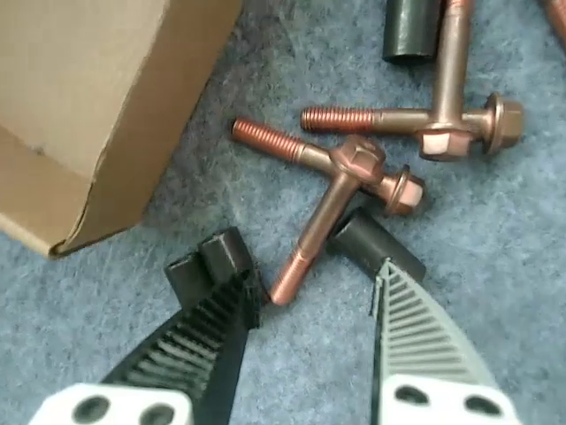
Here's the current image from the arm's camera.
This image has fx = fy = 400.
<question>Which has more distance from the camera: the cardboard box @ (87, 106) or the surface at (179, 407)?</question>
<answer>the cardboard box @ (87, 106)</answer>
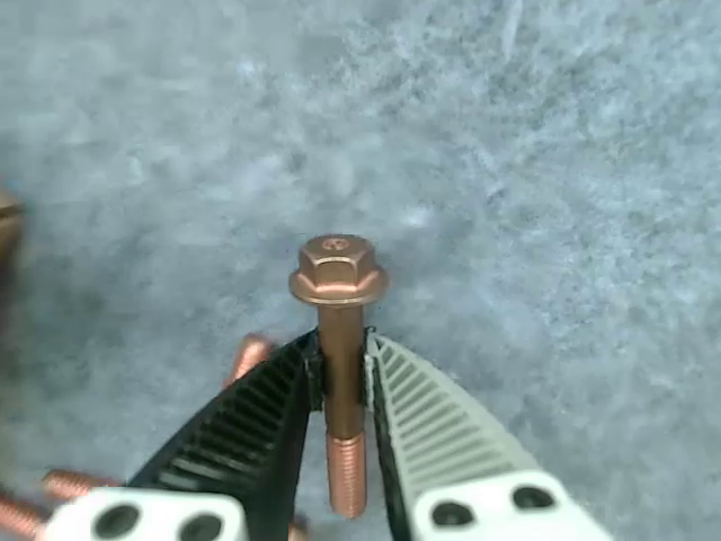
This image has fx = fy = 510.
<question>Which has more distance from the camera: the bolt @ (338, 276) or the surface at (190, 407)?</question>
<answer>the surface at (190, 407)</answer>
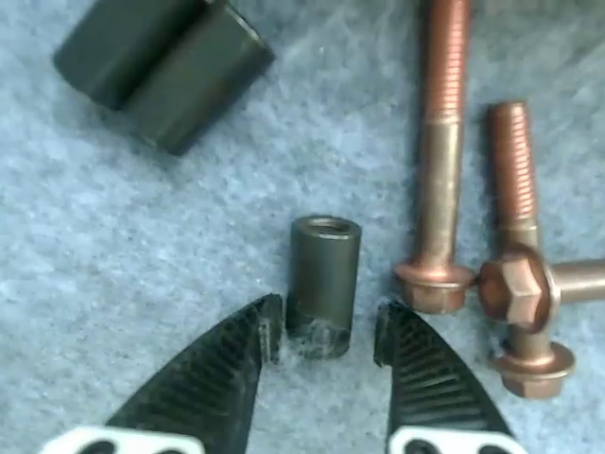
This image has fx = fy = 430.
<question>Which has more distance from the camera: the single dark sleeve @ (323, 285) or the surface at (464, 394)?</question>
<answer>the single dark sleeve @ (323, 285)</answer>
